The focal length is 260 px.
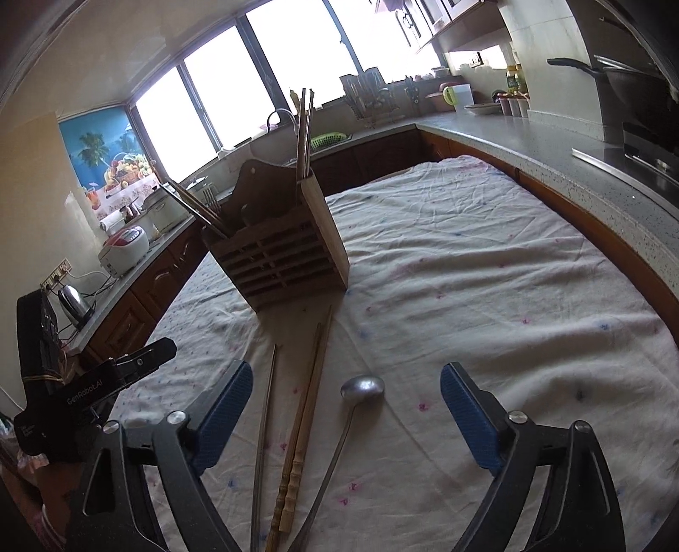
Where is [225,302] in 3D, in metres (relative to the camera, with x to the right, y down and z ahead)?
(-0.191, 0.019, 0.391)

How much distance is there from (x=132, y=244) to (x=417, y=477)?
4.611ft

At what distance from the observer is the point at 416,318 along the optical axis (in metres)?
0.23

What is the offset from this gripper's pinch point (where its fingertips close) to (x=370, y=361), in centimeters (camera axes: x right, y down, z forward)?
(2.1, 2.3, 8.5)

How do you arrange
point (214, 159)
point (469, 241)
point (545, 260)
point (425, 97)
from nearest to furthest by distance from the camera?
1. point (545, 260)
2. point (469, 241)
3. point (425, 97)
4. point (214, 159)

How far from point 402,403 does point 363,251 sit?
8.88 inches

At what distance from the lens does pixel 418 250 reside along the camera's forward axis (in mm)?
306

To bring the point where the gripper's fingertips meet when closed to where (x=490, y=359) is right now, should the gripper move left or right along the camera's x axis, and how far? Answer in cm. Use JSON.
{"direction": "right", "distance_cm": 10.7}

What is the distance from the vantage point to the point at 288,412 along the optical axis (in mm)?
201

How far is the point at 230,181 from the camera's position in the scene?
1709mm

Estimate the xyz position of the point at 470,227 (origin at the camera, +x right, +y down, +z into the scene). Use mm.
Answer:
(164, -81, 304)

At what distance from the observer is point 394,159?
45.79 inches

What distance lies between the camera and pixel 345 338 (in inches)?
9.63

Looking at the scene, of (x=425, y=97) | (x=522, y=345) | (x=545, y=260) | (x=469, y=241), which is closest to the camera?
(x=522, y=345)

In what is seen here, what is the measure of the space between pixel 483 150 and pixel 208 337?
25.41 inches

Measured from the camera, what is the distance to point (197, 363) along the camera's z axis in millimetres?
308

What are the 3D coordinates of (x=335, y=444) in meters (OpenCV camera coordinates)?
(-0.006, 0.111, 0.165)

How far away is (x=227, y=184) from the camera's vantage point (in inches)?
67.66

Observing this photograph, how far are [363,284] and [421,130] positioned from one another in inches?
41.97

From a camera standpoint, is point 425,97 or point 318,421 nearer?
point 318,421

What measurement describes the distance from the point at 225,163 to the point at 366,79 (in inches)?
45.35

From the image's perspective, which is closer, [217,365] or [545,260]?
[545,260]

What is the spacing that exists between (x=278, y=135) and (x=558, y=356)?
6.091ft

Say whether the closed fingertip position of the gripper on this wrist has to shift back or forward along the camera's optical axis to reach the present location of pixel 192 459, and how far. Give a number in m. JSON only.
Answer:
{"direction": "back", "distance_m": 0.076}

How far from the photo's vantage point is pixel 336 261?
0.29m

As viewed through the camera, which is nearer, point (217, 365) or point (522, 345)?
point (522, 345)

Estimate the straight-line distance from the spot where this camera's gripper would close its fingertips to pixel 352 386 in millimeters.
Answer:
71
